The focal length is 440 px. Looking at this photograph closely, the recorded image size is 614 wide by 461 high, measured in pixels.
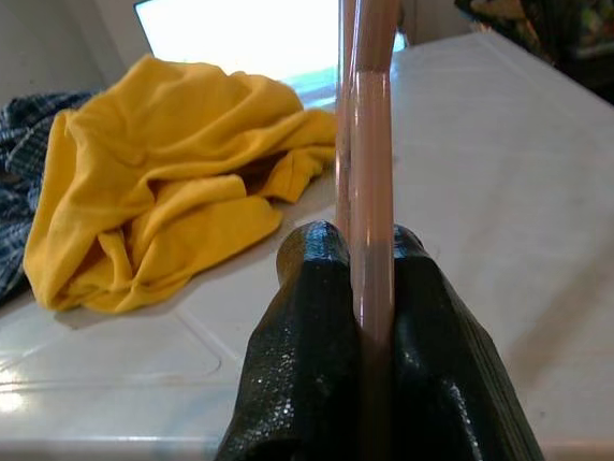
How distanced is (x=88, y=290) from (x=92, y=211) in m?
0.044

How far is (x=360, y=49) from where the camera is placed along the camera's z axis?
7.2 centimetres

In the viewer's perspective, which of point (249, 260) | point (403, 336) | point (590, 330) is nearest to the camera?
point (403, 336)

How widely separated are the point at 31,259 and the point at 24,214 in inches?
5.16

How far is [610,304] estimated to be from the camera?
0.142m

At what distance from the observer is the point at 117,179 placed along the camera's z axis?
26.0 centimetres

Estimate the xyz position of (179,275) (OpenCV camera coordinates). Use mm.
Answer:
(-68, 24, 234)

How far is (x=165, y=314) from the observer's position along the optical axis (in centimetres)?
20.8

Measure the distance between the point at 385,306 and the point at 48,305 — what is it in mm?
231

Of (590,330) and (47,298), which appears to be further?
(47,298)

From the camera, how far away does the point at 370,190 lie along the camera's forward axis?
0.066m

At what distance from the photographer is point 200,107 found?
29.2 centimetres

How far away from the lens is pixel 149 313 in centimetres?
21.2

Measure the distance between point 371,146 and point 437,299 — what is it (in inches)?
1.00

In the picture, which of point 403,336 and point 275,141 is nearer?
point 403,336

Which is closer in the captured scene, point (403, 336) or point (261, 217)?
point (403, 336)

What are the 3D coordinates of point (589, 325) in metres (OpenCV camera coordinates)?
(0.091, 0.031, 0.137)

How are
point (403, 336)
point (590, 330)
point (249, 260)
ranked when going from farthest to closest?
point (249, 260) → point (590, 330) → point (403, 336)

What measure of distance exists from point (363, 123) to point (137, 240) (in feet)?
0.689

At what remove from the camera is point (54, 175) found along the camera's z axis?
288 mm

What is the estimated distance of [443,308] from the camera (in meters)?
0.061

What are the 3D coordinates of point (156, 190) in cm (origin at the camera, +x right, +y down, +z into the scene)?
(-9.2, -2.4, 26.9)

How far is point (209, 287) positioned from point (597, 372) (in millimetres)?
160
